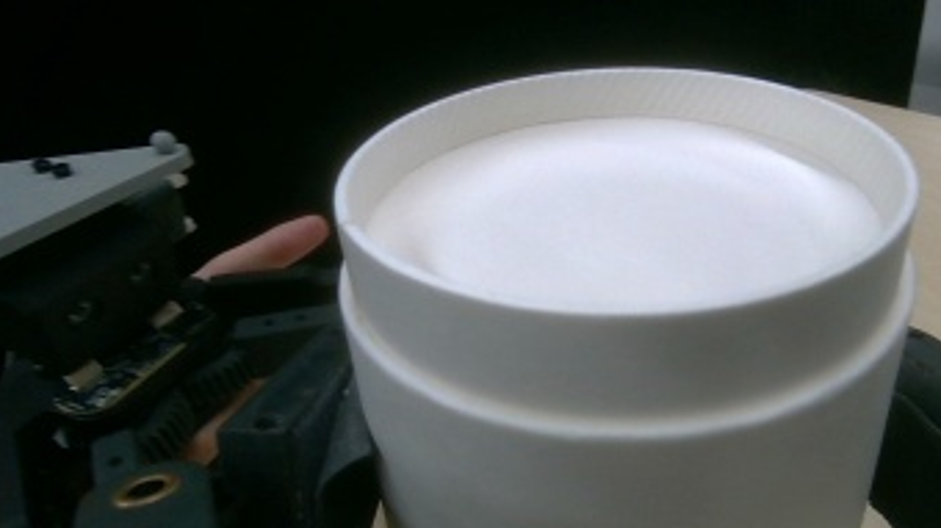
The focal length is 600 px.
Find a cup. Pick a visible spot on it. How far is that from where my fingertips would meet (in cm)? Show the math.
Where the fingertips would meet: pixel (605, 339), depth: about 11.2 cm
Cup: pixel (532, 327), depth: about 4.9 cm
Ahead = object depth - fingertip depth = 4.9 - 11.2 = -6.3 cm
Right of the fingertips: about -1.1 cm
Down from the fingertips: about -0.5 cm
Straight-line distance = sqrt(ahead^2 + right^2 + down^2) = sqrt((-6.3)^2 + (-1.1)^2 + (-0.5)^2) = 6.4 cm
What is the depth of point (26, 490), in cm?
15.1
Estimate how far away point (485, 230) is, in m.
0.072
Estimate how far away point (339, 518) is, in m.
0.071
